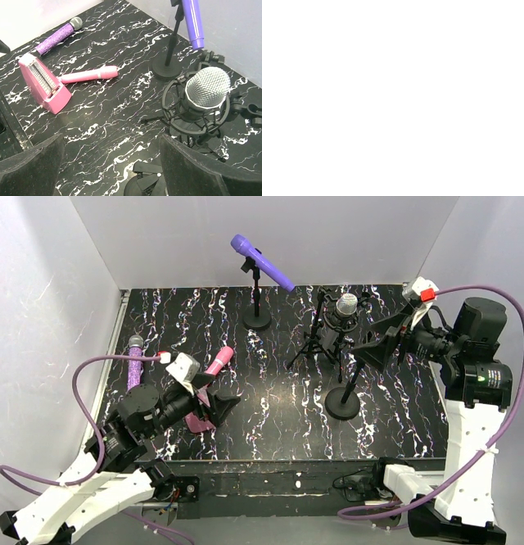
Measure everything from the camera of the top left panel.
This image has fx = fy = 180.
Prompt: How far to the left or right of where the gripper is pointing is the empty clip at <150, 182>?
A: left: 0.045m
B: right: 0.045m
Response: B

